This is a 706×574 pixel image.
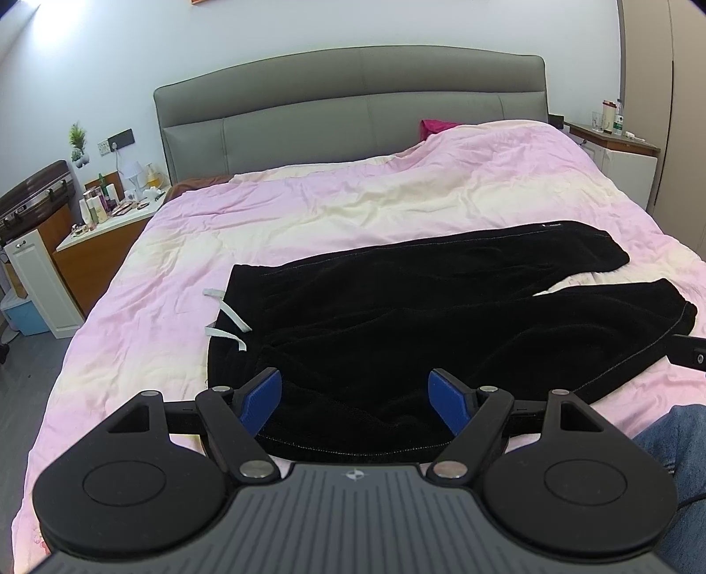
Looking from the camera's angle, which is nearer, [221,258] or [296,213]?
[221,258]

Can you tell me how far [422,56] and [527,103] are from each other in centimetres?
54.7

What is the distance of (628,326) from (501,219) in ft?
1.363

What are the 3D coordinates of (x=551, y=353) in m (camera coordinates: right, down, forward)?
(0.286, 0.088, 0.419)

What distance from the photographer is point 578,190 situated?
801 mm

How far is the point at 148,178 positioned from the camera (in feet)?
4.546

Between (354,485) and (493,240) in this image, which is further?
(493,240)

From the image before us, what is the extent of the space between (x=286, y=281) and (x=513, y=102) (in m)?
1.374

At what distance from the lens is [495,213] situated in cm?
76.3

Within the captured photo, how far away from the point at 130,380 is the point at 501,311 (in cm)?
63.8

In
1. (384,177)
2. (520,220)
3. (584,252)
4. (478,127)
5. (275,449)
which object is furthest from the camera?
(478,127)

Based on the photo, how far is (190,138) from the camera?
1.196m

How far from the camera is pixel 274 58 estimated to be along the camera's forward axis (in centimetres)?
111.7

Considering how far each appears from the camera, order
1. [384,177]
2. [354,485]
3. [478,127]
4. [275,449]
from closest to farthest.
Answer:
[354,485] < [275,449] < [384,177] < [478,127]

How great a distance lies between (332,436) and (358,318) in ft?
0.684

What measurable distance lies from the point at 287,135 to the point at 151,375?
3.608ft

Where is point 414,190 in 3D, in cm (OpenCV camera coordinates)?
(14.9, -27.5, 82.6)

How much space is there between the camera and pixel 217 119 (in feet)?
3.895

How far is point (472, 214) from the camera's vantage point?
0.770m

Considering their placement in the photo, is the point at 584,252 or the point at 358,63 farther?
the point at 358,63

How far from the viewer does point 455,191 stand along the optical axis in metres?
0.844

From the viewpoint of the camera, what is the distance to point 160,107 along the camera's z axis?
1.133 metres

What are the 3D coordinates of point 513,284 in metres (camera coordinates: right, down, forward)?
(0.289, -0.019, 0.559)
